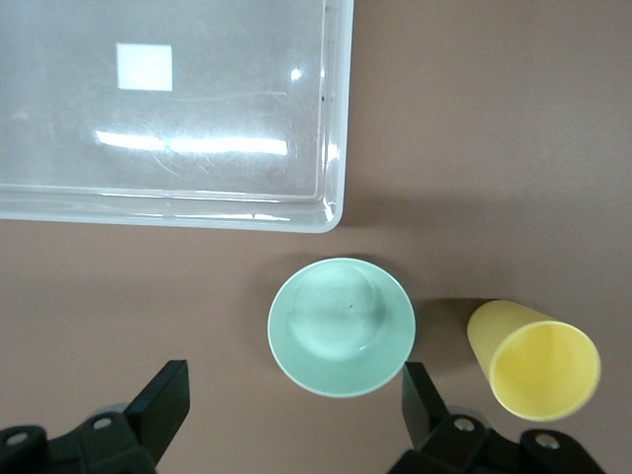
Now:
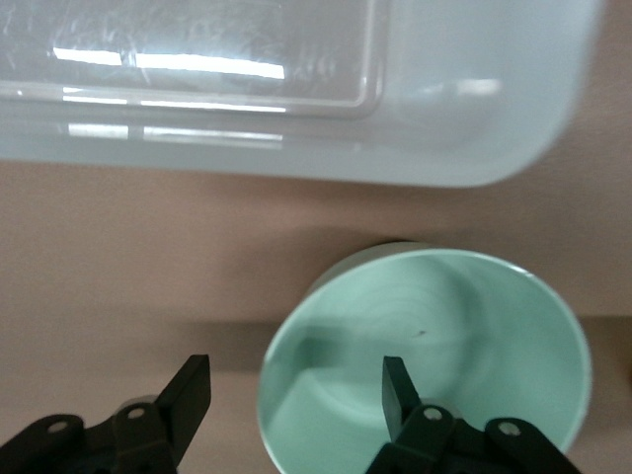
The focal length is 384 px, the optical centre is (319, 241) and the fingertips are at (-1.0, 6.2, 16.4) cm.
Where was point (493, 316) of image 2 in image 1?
[384, 296]
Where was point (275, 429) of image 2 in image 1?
[279, 353]
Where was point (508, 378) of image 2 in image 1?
[393, 328]
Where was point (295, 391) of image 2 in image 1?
[287, 335]
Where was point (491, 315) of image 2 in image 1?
[383, 296]
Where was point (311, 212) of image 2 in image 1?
[292, 245]
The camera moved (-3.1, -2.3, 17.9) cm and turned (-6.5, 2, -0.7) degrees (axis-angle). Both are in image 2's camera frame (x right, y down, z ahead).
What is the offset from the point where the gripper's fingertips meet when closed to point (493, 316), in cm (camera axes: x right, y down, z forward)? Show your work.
In image 1: (384, 296)
Lens distortion: small
Without the rotation = (384, 296) rotated by (6.5, -2, 0.7) degrees = (369, 253)
Parallax in x = 369 - 493 = -124 px
Pixels from centre = 369 - 319 = 50 px
Depth = (focal length * move right - pixels from centre * move ahead) / parallax = (384 * (-3.1) - 50 * 17.9) / (-124) = (-1190.4 - 895) / (-124) = -2085.4 / (-124) = 16.8 cm
Right of the camera = (x - centre x) * depth / focal length = (493 - 319) * 16.8 / 384 = 7.6 cm
Down from the camera = (y - centre y) * depth / focal length = (316 - 241) * 16.8 / 384 = 3.3 cm
Offset = (right, down, depth) - fingertips = (7.6, 3.3, 16.8) - (-1.0, 6.2, 16.4) = (8.6, -2.9, 0.4) cm
Between the fingers? no
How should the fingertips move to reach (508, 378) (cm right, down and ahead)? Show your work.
In image 1: (393, 328)
Lens distortion: small
Without the rotation = (393, 328) rotated by (6.5, -2, 0.7) degrees = (377, 284)
Parallax in x = 377 - 508 = -131 px
Pixels from centre = 377 - 319 = 58 px
Depth = (focal length * move right - pixels from centre * move ahead) / parallax = (384 * (-3.1) - 58 * 17.9) / (-131) = (-1190.4 - 1038.2) / (-131) = -2228.6 / (-131) = 17.0 cm
Right of the camera ≈ 8.5 cm
Down from the camera ≈ 6.2 cm
Offset = (right, down, depth) - fingertips = (8.5, 6.2, 17.0) - (-1.0, 6.2, 16.4) = (9.5, 0.0, 0.6) cm
Between the fingers? no
